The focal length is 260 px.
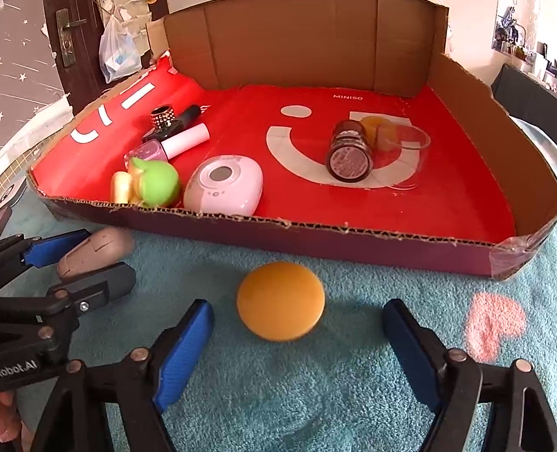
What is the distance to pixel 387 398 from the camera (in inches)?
3.29

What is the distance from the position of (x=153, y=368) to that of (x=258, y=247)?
0.084 m

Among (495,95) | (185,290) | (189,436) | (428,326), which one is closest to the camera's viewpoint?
(189,436)

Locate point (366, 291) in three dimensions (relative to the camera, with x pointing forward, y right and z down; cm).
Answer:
(12.0, 4.3, 3.2)

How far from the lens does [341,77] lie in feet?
0.910

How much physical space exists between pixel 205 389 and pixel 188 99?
332 millimetres

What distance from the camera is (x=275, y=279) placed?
10.9 cm

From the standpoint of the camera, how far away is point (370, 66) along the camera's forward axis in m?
0.254

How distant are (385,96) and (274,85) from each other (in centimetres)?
14.4

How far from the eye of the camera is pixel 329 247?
4.48 inches

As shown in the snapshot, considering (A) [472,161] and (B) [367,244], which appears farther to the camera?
(A) [472,161]

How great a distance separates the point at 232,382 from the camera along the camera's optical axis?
3.80 inches

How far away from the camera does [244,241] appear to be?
0.130 m

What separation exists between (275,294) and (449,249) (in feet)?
0.246

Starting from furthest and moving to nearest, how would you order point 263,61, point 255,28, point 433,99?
point 263,61, point 255,28, point 433,99

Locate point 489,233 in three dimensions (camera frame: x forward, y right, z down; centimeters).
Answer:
(11.0, 11.9, 0.4)

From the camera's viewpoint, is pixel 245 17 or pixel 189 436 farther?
pixel 245 17

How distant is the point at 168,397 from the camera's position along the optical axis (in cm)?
6.2

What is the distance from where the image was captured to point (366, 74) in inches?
10.39

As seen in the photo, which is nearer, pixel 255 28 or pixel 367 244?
pixel 367 244

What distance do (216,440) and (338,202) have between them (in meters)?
0.147

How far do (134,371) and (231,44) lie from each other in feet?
1.153

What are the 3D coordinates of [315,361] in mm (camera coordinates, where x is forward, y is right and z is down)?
(100, 15, 59)
